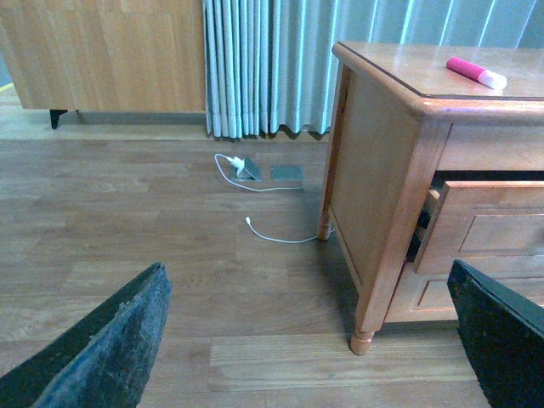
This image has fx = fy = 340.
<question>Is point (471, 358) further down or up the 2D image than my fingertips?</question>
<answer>Down</answer>
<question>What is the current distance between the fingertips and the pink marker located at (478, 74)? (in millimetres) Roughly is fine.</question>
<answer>About 449 mm</answer>
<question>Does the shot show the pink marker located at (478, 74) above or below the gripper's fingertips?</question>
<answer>Above</answer>
